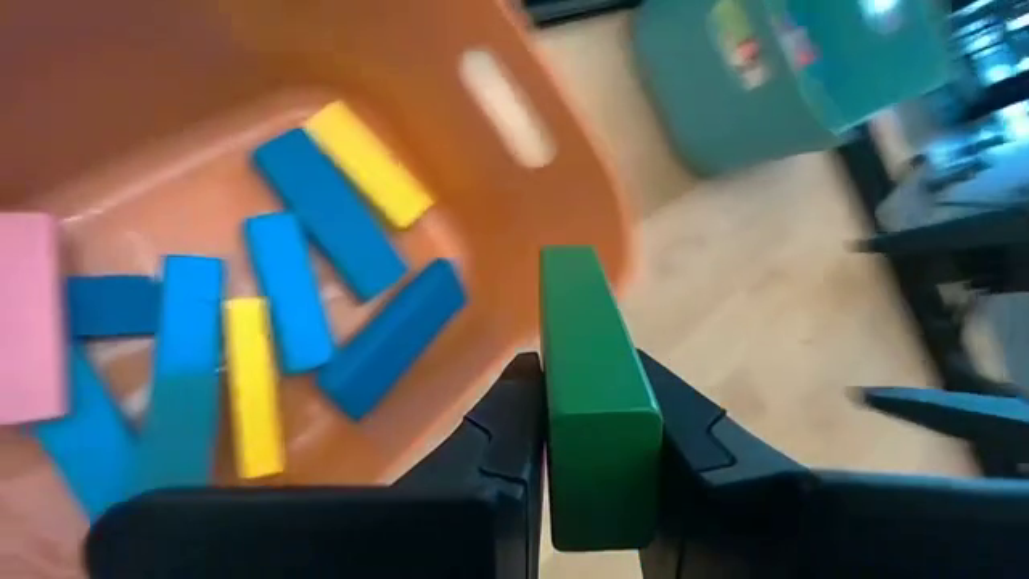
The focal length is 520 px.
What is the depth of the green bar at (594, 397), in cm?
7.0
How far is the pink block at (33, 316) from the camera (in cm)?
18.7
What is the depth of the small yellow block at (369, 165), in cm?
25.8
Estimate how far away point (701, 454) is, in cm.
6.4
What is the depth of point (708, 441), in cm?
6.8
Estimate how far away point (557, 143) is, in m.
0.23
